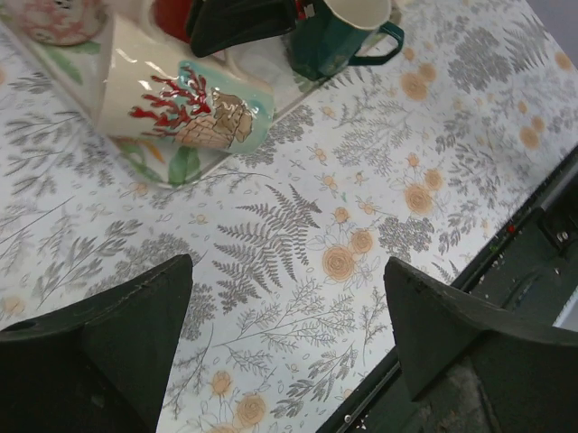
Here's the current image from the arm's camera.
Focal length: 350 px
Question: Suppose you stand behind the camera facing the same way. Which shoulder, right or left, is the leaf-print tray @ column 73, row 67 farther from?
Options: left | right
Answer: right

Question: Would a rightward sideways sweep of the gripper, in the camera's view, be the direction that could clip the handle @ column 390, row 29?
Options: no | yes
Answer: yes

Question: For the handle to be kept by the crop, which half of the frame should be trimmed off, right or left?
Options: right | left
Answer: left

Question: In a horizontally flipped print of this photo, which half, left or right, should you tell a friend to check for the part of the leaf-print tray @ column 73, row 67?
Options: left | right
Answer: right

